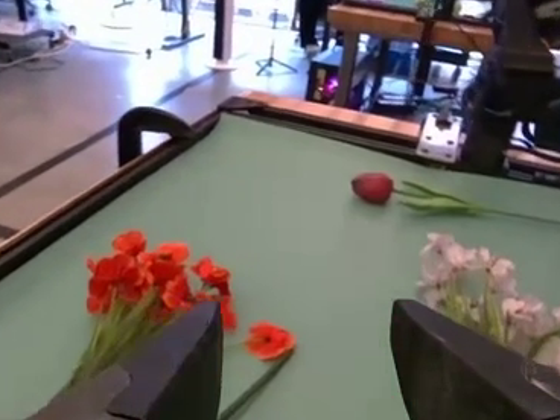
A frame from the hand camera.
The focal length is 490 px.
Range to the dark red bud at (375, 187)?
A. 0.560 meters
B. 1.195 meters
A
I'd like the distance from the camera to pixel (32, 376).
A. 0.157 meters
B. 0.314 meters
B
What depth does the camera see pixel (61, 312) at?
A. 0.260 meters
B. 0.521 meters
C. 0.368 meters
D. 0.183 meters
C
Which is the more faraway one, pixel (455, 353) or pixel (509, 81)?
A. pixel (509, 81)
B. pixel (455, 353)
A
Find the distance between pixel (522, 58) and the camera.
A. 1.200 meters
B. 0.575 meters
B
For this image, determine the depth of pixel (198, 417).
A. 0.041 meters
B. 0.080 meters
B
Roughly how far is the dark red bud at (375, 187) from pixel (198, 417) in the actual scene?
A. 1.087 meters
B. 0.498 meters
B
How far into the scene is pixel (254, 388), counting from the camera?
A. 0.947 meters
B. 0.323 meters
C. 0.553 meters
D. 0.189 meters
B
